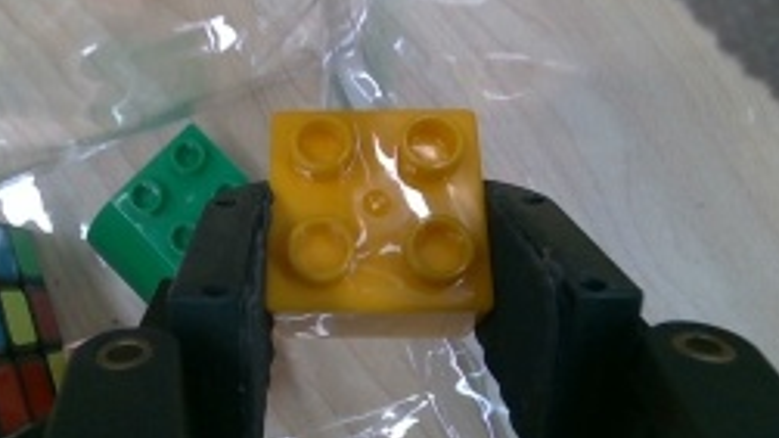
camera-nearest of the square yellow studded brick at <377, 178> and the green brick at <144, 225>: the square yellow studded brick
